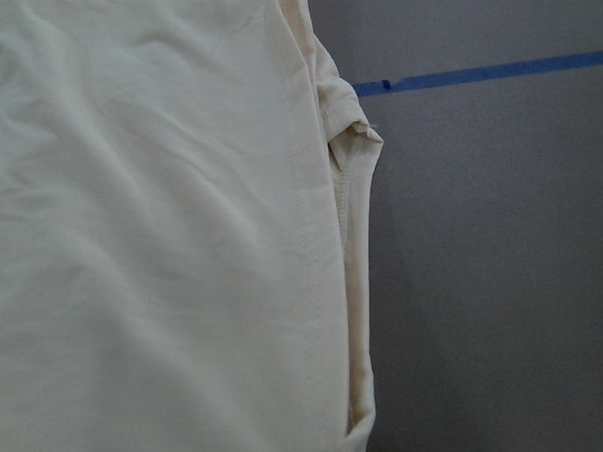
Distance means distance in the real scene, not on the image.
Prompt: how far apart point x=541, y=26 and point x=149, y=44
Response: Around 244 millimeters.

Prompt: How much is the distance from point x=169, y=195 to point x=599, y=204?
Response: Roughly 218 millimeters.

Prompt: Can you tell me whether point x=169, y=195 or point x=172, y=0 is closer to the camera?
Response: point x=169, y=195

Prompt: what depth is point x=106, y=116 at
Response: 283 millimeters.

